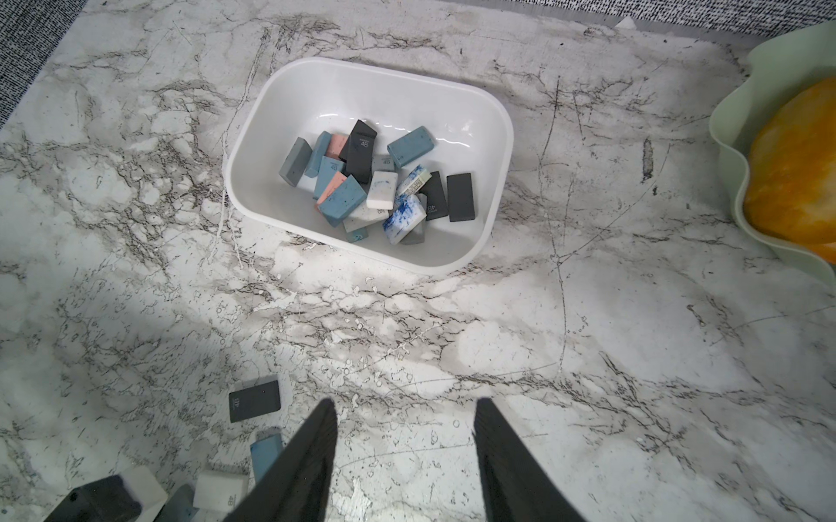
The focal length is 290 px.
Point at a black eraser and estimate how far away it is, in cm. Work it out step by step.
Location: (254, 401)
Opposite edges: (229, 408), (279, 394)
Apparent size = sqrt((279 - 229)^2 + (408 - 394)^2) = 52 px
Real size ≈ 4.7 cm
Depth = focal length * real size / apparent size = 290 * 4.7 / 52 = 26.2 cm
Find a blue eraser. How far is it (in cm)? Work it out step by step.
Location: (413, 145)
Opposite edges: (392, 157), (429, 136)
Apparent size = sqrt((429 - 392)^2 + (157 - 136)^2) = 43 px
Real size ≈ 4.6 cm
Depth = focal length * real size / apparent size = 290 * 4.6 / 43 = 31.0 cm
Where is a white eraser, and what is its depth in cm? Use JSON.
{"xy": [384, 180], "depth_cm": 29.4}
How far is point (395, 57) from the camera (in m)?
0.370
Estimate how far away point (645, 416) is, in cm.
24.2
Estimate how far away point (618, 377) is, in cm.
25.1
